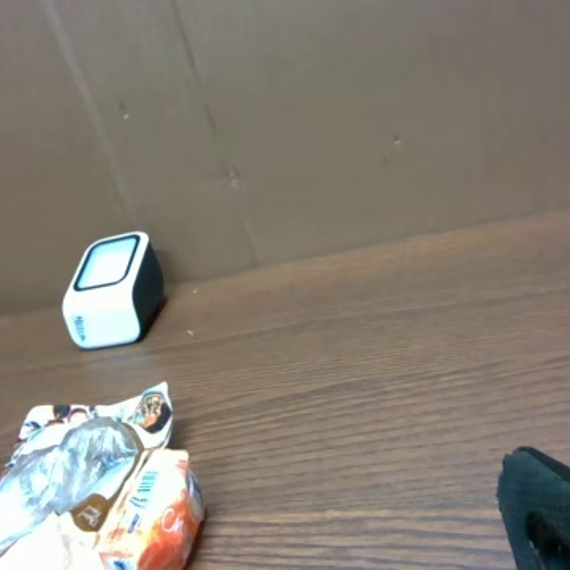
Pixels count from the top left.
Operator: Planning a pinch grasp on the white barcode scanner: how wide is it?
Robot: 11.5 cm.
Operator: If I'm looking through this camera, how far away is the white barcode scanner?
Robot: 55.7 cm.
